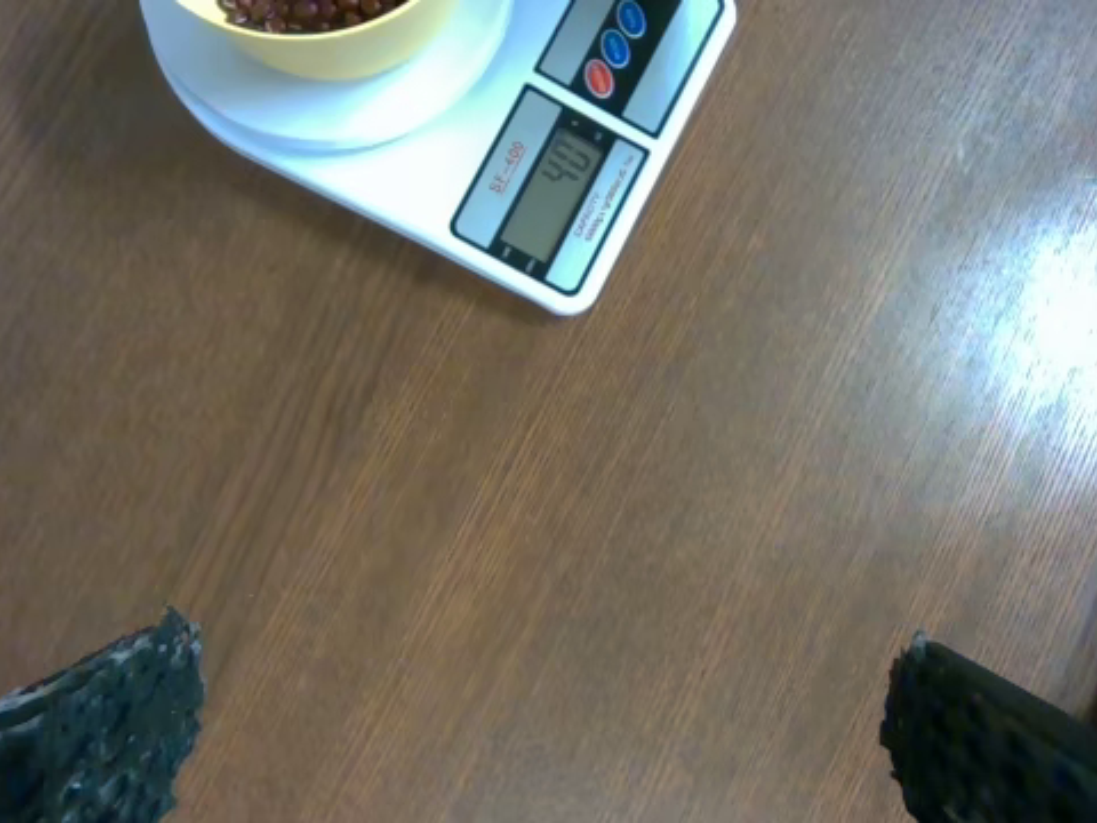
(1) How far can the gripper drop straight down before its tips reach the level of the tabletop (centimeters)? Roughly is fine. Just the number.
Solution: 20
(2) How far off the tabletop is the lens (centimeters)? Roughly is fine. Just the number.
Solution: 30
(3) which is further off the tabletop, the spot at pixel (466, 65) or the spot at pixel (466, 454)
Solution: spot at pixel (466, 65)
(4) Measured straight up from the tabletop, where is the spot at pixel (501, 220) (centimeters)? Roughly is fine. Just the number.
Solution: 2
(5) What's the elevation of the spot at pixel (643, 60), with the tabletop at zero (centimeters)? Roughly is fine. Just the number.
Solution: 2
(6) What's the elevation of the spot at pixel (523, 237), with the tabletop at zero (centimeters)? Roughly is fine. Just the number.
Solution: 2
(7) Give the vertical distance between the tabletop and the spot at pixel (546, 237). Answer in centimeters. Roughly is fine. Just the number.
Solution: 2
